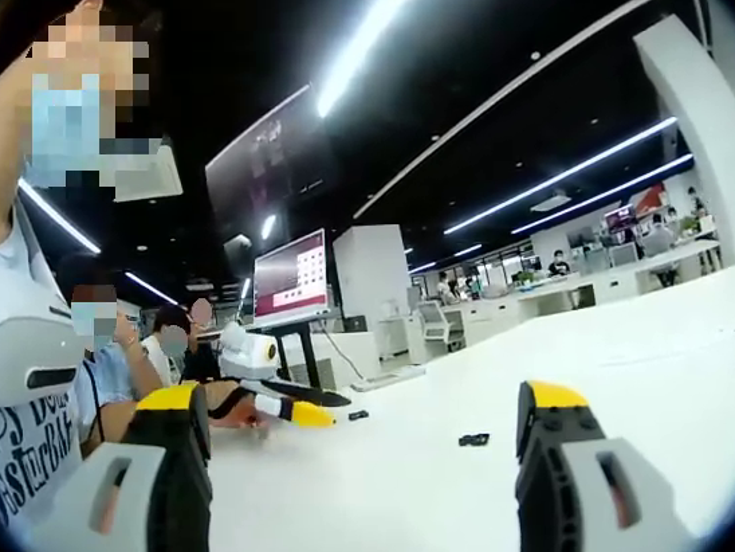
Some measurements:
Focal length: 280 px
In this image, the depth of point (479, 183) is roughly 4.0 m.
In this image, the depth of point (275, 387) is roughly 0.4 m.
In this image, the depth of point (366, 44) is roughly 1.4 m.
In this image, the depth of point (538, 100) is roughly 2.2 m.
In this image, the depth of point (350, 227) is roughly 5.1 m.
In this image, the depth of point (405, 30) is roughly 1.5 m.
